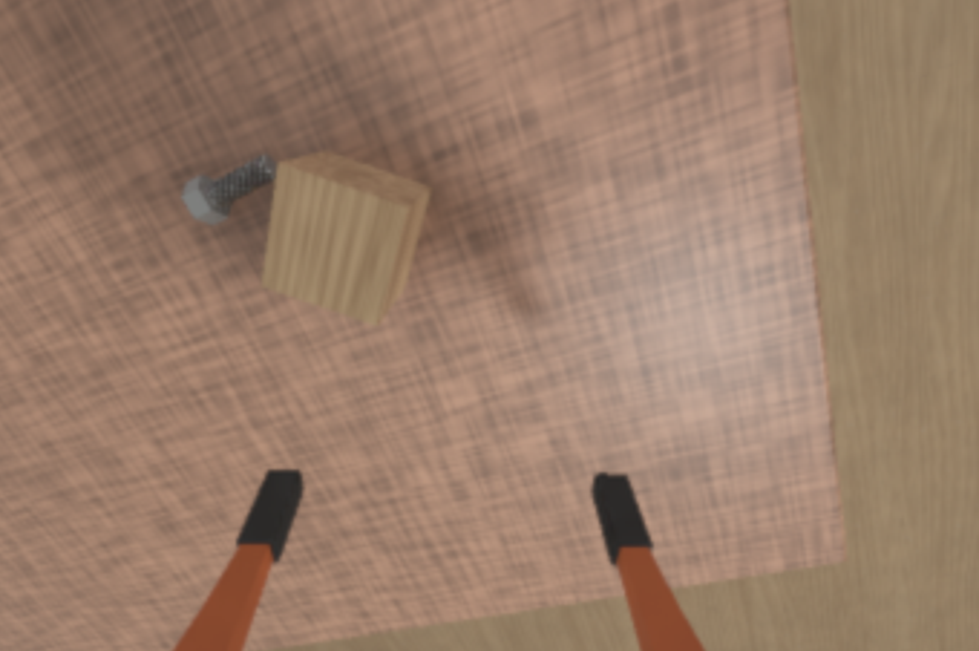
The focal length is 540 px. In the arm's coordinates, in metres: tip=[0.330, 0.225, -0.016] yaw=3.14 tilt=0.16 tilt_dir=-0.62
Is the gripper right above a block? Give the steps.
Block: at (344, 234)
Going straight down, the gripper lands at: (477, 361)
Offset right in the image ≈ -0.033 m
Offset up in the image ≈ 0.051 m
Image right, in the arm's axes = (cos(yaw), sin(yaw)) = (cos(3.14), sin(3.14)) = (-1.000, 0.002)
Image up, in the arm's axes = (-sin(yaw), cos(yaw)) = (-0.002, -1.000)
Move = offset right * image right + offset up * image up = -0.033 * (-1.000, 0.002) + 0.051 * (-0.002, -1.000) = (0.033, -0.051) m
New position = tip + move = (0.330, 0.225) + (0.033, -0.051) = (0.363, 0.174) m
Length of the move = sqrt(0.033^2 + (-0.051)^2) = 0.061 m
Lined up (within 0.02 m)? 0.061 >= 0.02, so no
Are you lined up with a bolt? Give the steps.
Bolt: at (217, 194)
Going straight down, the gripper lands at: (477, 361)
Offset right in the image ≈ -0.082 m
Offset up in the image ≈ 0.055 m
Image right, in the arm's axes = (cos(yaw), sin(yaw)) = (cos(3.14), sin(3.14)) = (-1.000, 0.002)
Image up, in the arm's axes = (-sin(yaw), cos(yaw)) = (-0.002, -1.000)
Move = offset right * image right + offset up * image up = -0.082 * (-1.000, 0.002) + 0.055 * (-0.002, -1.000) = (0.082, -0.055) m
New position = tip + move = (0.330, 0.225) + (0.082, -0.055) = (0.412, 0.170) m
Length of the move = sqrt(0.082^2 + (-0.055)^2) = 0.099 m
Lined up (within 0.02 m)? 0.099 >= 0.02, so no
